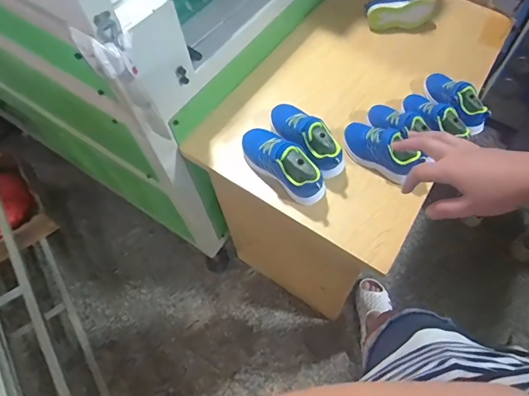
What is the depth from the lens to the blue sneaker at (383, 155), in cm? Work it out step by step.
Edge pixels: (347, 125), (421, 163)
Physical size across the line of sight ≈ 16.2 cm
Size in pixels = sqrt((421 - 347)^2 + (163 - 125)^2) = 83 px
Focal length ≈ 390 px
Depth = focal length * physical size / size in pixels = 390 * 16.2 / 83 = 76.1 cm
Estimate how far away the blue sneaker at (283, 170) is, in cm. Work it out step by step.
Edge pixels: (244, 133), (325, 194)
Physical size across the line of sight ≈ 18.9 cm
Size in pixels = sqrt((325 - 244)^2 + (194 - 133)^2) = 101 px
Depth = focal length * physical size / size in pixels = 390 * 18.9 / 101 = 73.0 cm
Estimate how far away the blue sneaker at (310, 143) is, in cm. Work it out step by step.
Edge pixels: (275, 106), (343, 170)
Physical size across the line of sight ≈ 18.4 cm
Size in pixels = sqrt((343 - 275)^2 + (170 - 106)^2) = 93 px
Depth = focal length * physical size / size in pixels = 390 * 18.4 / 93 = 77.2 cm
